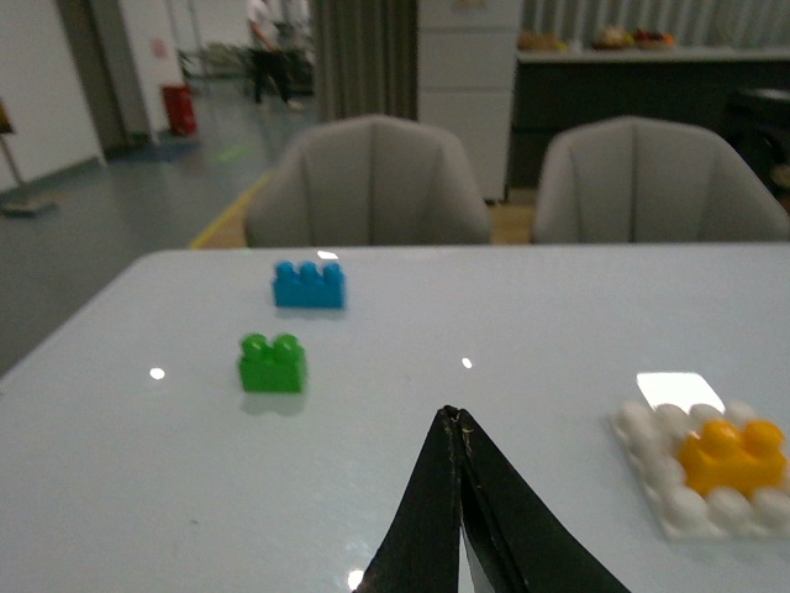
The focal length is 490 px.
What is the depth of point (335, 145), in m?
0.984
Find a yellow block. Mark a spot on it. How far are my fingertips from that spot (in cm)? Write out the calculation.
Where the fingertips would meet: pixel (437, 407), depth ~ 10.2 cm
Yellow block: pixel (735, 456), depth ~ 35.8 cm
Forward = object depth - fingertip depth = 35.8 - 10.2 = 25.6 cm
Right of the fingertips ~ 24.1 cm
Down from the fingertips ~ 9.1 cm
Distance = sqrt(forward**2 + right**2 + down**2) = sqrt(25.6**2 + 24.1**2 + 9.1**2) = 36.3 cm
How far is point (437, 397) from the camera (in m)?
0.500
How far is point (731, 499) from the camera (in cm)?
35.1
